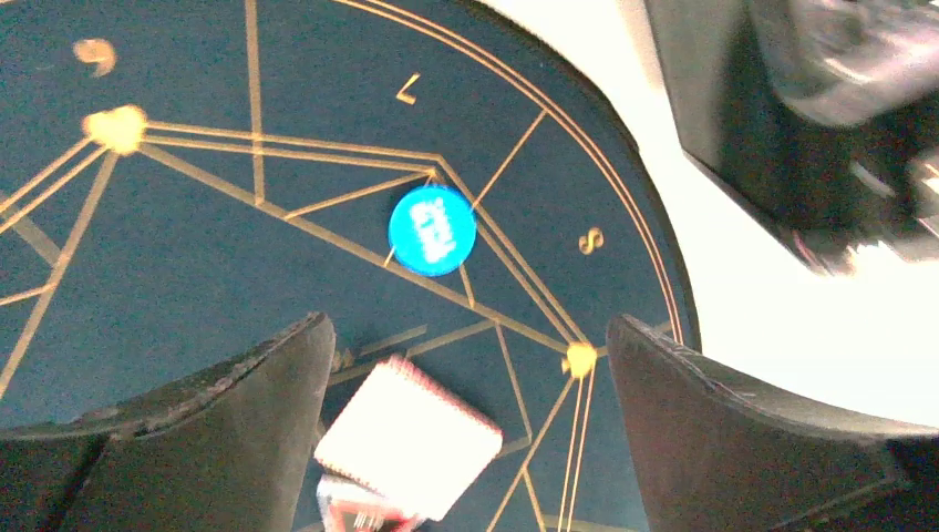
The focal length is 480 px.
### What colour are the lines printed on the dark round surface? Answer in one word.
Gold

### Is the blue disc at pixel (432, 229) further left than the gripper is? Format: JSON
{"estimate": true}

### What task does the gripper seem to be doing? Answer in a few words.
Reaching to pick something up

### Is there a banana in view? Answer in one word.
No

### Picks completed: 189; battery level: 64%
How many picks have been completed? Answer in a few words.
189 picks

